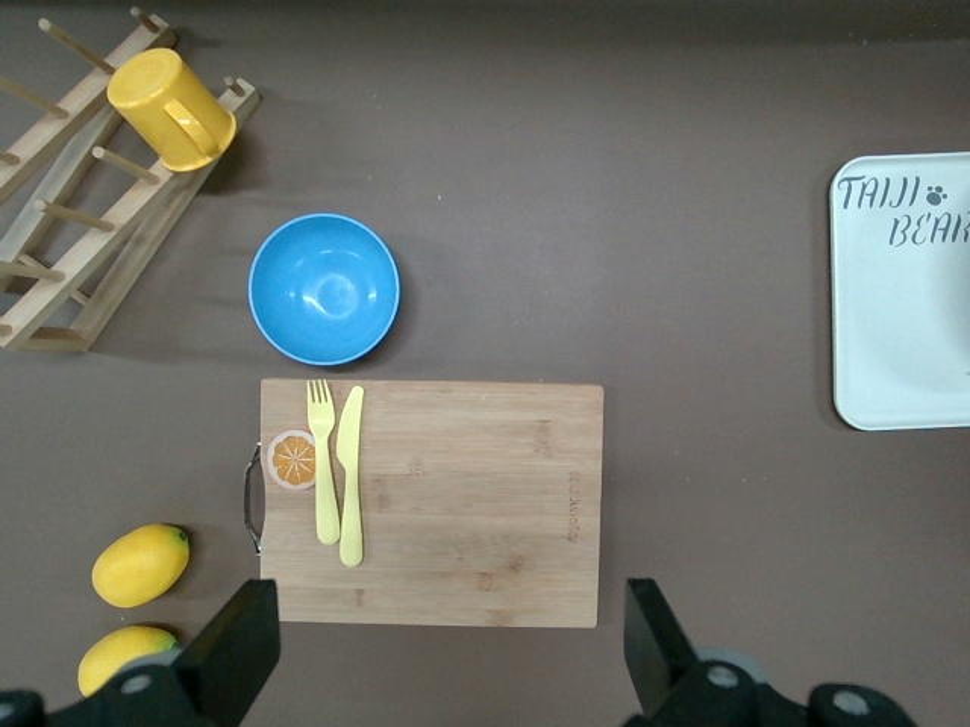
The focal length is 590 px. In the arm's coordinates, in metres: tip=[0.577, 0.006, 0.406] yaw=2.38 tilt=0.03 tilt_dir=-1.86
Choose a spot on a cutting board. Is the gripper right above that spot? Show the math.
Cutting board: pixel (482, 473)
Spot straight below the gripper: (485, 409)
Error right in the picture ~ -0.004 m
Error up in the picture ~ -0.061 m
Picture right, in the arm's axes = (cos(yaw), sin(yaw)) = (cos(2.38), sin(2.38)) = (-0.724, 0.690)
Picture up, in the arm's axes = (-sin(yaw), cos(yaw)) = (-0.690, -0.724)
Move = error right * picture right + error up * picture up = -0.004 * (-0.724, 0.690) + (-0.061) * (-0.690, -0.724) = (0.045, 0.041) m
Goal = tip + move = (0.577, 0.006) + (0.045, 0.041) = (0.622, 0.047) m
Distance to move = sqrt(0.045**2 + 0.041**2) = 0.061 m
Lined up (within 0.02 m)? 0.061 >= 0.02, so no
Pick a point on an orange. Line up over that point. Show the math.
Orange: pixel (291, 458)
Spot straight below the gripper: (485, 409)
Error right in the picture ~ -0.186 m
Error up in the picture ~ -0.044 m
Picture right, in the arm's axes = (cos(yaw), sin(yaw)) = (cos(2.38), sin(2.38)) = (-0.724, 0.690)
Picture up, in the arm's axes = (-sin(yaw), cos(yaw)) = (-0.690, -0.724)
Move = error right * picture right + error up * picture up = -0.186 * (-0.724, 0.690) + (-0.044) * (-0.690, -0.724) = (0.165, -0.096) m
Goal = tip + move = (0.577, 0.006) + (0.165, -0.096) = (0.742, -0.090) m
Distance to move = sqrt(0.165**2 + (-0.096)**2) = 0.191 m
Lined up before moving (within 0.02 m)? 0.191 >= 0.02, so no
